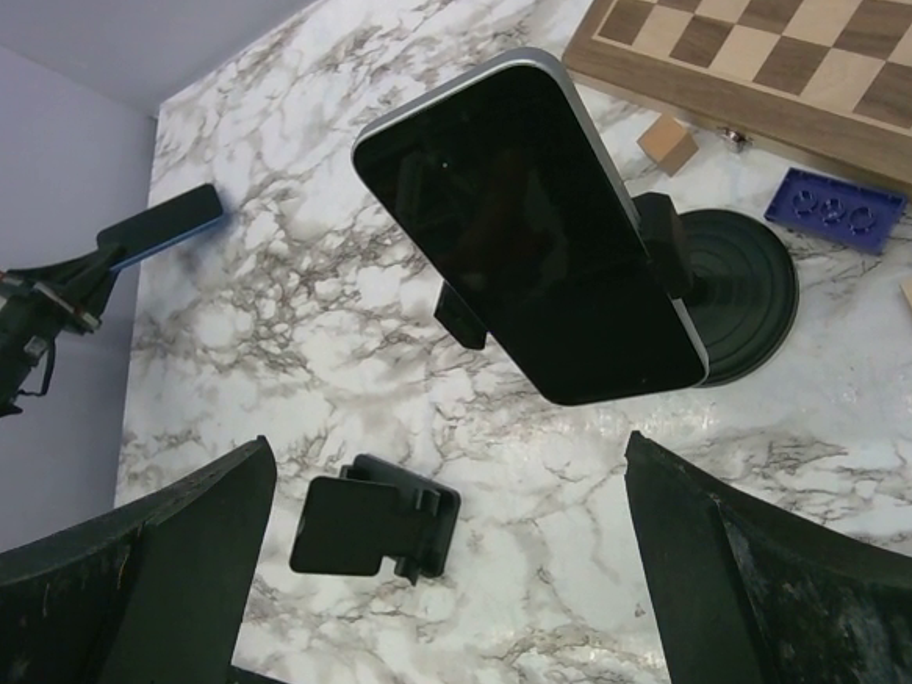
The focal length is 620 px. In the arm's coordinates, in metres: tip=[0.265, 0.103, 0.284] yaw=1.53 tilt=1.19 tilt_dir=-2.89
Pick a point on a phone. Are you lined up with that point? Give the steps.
Phone: pixel (532, 229)
Spot straight below the gripper: (727, 485)
Gap right in the picture ≈ 0.004 m
Gap up in the picture ≈ 0.071 m
Picture right, in the arm's axes = (cos(yaw), sin(yaw)) = (cos(1.53), sin(1.53)) = (0.041, 0.999)
Picture up, in the arm's axes = (-sin(yaw), cos(yaw)) = (-0.999, 0.041)
Move = gap right · picture right + gap up · picture up = 0.004 · (0.041, 0.999) + 0.071 · (-0.999, 0.041) = (-0.071, 0.007) m
Goal = tip + move = (0.265, 0.103) + (-0.071, 0.007) = (0.194, 0.110) m
Distance to move = √((-0.071)² + 0.007²) = 0.071 m
Lined up (within 0.02 m)? 0.071 ≥ 0.02, so no
